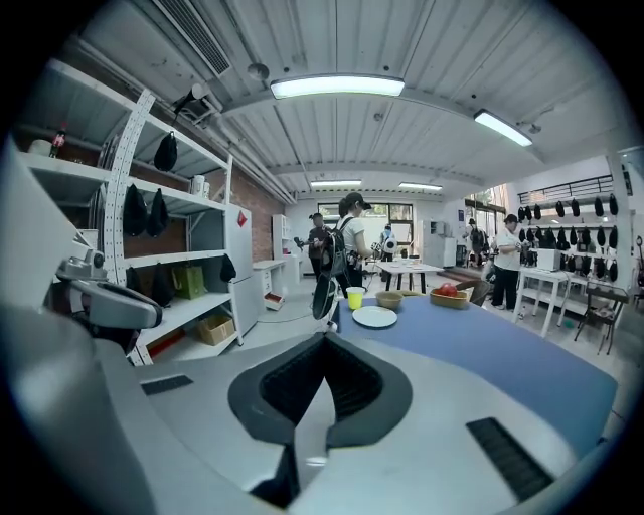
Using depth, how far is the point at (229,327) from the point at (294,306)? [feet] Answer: 4.5 ft.
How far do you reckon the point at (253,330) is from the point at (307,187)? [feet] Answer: 13.9 ft.
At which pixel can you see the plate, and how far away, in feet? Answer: (375,316), 1.7 ft
